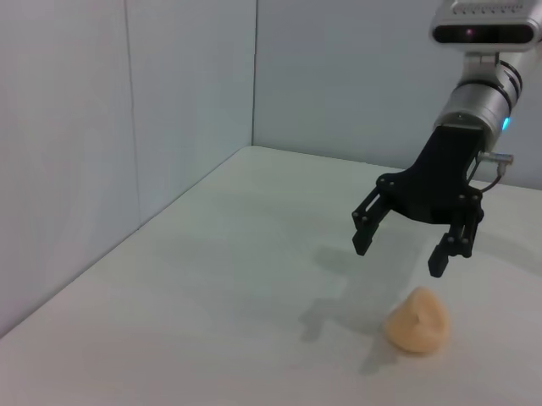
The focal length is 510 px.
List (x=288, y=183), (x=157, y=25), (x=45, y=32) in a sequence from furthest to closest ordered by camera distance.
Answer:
(x=288, y=183)
(x=157, y=25)
(x=45, y=32)

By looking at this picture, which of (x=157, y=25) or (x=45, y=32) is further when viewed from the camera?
(x=157, y=25)

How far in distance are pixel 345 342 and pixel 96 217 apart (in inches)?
11.78

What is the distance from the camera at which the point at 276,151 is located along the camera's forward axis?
0.972 meters

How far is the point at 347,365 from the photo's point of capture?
1.526ft

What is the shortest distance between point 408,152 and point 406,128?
0.147 ft

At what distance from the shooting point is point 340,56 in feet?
3.022

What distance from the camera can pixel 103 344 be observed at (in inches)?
18.43

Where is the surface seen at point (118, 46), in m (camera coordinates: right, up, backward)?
(-0.157, 0.171, -0.559)

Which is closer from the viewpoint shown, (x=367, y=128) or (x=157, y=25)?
(x=157, y=25)

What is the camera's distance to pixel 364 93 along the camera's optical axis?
0.928 m

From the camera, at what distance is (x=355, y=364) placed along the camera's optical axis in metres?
0.468

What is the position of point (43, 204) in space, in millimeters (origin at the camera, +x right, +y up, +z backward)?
(-210, 1, -492)

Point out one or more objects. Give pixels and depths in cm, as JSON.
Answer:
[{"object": "pastry", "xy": [417, 320], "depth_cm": 49.7}]

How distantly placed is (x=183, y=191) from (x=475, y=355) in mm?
446

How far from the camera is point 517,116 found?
2.852 ft

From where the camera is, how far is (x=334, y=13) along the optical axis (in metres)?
0.894

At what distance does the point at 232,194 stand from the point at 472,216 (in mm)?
406
